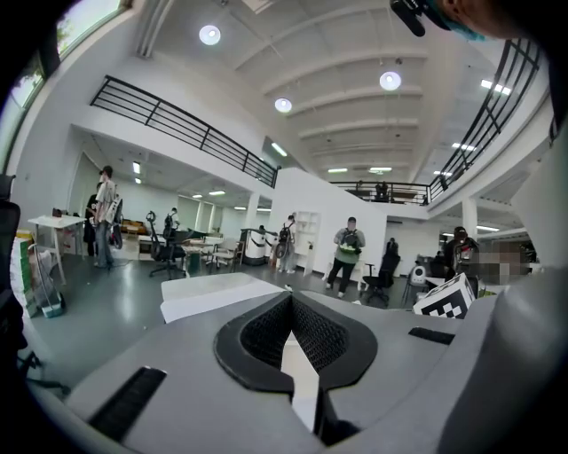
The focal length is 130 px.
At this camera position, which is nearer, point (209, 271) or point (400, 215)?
point (209, 271)

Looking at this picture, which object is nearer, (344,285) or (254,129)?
(344,285)

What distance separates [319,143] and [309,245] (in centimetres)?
525.4

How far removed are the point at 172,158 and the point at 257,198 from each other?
2.782m

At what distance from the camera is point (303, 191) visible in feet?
14.652

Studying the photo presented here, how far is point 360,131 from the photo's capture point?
4.599 metres

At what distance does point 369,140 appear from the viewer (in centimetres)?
486.9

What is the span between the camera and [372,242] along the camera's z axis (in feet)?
10.825

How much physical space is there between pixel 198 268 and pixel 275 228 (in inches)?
111.84

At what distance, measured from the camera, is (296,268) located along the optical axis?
429.9 cm

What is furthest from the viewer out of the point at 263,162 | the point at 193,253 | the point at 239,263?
the point at 263,162

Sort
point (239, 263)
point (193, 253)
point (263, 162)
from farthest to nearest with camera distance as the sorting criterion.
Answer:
point (263, 162)
point (239, 263)
point (193, 253)

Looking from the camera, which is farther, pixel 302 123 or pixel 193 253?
pixel 302 123

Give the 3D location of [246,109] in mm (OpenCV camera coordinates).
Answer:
(-1381, -3986, 3600)

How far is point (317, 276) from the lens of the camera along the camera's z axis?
148.81 inches

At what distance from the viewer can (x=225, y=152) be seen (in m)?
3.528

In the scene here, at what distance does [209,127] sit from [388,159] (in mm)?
7731

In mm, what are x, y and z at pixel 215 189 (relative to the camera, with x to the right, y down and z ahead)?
(-2821, -1465, 4815)

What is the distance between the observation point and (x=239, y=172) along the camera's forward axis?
3810mm

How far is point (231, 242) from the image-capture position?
2.919m

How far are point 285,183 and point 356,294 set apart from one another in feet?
13.864

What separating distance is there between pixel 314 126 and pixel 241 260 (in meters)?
6.197

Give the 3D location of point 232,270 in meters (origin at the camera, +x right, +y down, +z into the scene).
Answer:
(-1.246, 1.030, 2.891)
